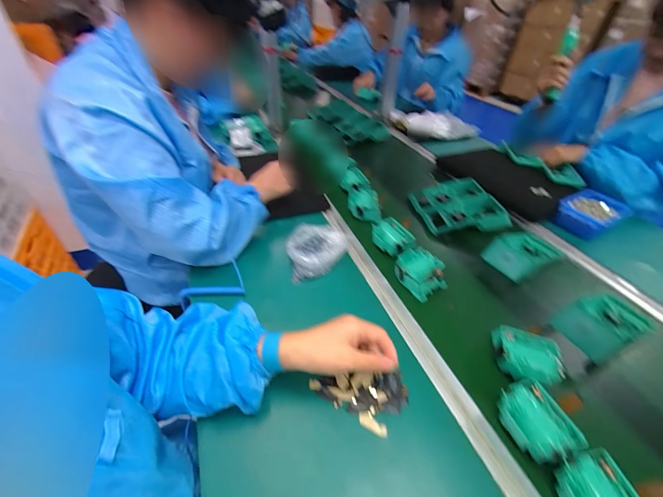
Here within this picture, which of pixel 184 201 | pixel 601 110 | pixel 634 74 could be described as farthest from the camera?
pixel 601 110

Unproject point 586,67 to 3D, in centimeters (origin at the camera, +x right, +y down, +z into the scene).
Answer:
(84.3, -60.0, 97.4)

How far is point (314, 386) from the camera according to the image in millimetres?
393

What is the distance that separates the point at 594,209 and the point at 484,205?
0.29 meters

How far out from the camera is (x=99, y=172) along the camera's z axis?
44.0cm

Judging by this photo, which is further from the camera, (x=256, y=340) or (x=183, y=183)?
(x=183, y=183)

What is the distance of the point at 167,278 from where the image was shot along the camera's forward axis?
614mm

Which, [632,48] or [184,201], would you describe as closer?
[184,201]

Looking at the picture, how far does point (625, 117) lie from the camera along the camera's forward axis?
2.788ft

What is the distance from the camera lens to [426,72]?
1.55 meters

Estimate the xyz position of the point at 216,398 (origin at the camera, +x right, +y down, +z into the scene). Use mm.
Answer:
(-131, 171, 337)

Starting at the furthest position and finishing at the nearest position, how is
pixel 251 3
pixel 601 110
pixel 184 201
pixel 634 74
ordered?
pixel 601 110 > pixel 634 74 > pixel 251 3 > pixel 184 201

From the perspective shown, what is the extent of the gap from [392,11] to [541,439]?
3.668 ft

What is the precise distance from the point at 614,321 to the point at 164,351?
674 millimetres

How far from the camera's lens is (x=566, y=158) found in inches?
37.61

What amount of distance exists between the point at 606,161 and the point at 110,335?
1.22m

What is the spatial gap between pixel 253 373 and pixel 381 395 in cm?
16.6

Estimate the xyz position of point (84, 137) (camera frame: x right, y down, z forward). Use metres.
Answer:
(-0.367, -0.166, 0.438)

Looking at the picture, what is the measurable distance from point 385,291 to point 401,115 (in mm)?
1018

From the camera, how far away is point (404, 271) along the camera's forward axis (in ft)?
1.73

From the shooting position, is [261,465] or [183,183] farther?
[183,183]

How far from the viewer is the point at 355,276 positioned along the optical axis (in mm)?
556

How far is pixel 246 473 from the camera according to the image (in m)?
0.36
